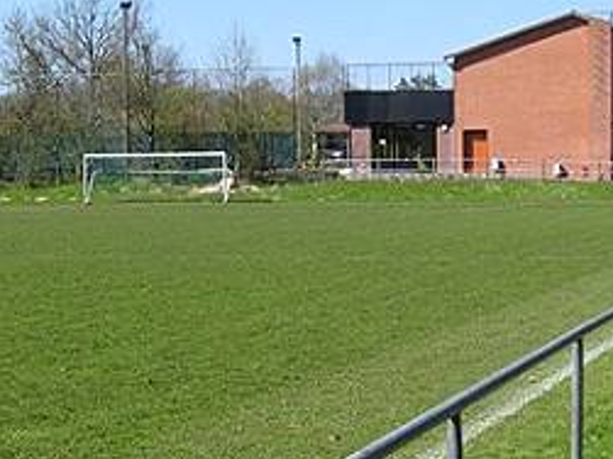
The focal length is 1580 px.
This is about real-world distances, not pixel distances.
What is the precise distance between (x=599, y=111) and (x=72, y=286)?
57.0 metres

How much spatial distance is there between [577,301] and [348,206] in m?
38.9

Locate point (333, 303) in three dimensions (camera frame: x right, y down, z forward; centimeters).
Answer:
(33, 91, 1927)

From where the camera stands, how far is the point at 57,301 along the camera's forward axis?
20040 millimetres

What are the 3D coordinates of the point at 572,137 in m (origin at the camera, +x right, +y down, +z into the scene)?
(12.99, -4.49, 76.99)

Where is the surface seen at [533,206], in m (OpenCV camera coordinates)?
(8.17, -0.85, 56.68)

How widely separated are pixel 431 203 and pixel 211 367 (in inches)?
1829

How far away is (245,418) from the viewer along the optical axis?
10.6m

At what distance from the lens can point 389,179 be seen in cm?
7265

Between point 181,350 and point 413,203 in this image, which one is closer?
point 181,350

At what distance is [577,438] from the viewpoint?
6.69 metres

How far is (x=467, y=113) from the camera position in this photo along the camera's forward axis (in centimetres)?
7986

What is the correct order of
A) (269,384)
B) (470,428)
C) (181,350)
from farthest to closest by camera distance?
(181,350) → (269,384) → (470,428)

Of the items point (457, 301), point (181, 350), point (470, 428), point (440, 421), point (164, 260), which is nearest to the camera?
point (440, 421)

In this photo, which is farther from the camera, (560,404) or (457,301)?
(457,301)

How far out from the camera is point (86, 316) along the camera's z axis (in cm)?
1803

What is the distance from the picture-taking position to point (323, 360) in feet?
45.5

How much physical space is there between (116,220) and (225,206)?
494 inches

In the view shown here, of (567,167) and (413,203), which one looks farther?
(567,167)

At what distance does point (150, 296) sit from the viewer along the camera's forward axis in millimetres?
20658

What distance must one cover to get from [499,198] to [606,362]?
4819 cm

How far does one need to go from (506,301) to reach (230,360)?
6452mm

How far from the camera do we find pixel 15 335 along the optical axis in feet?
52.9
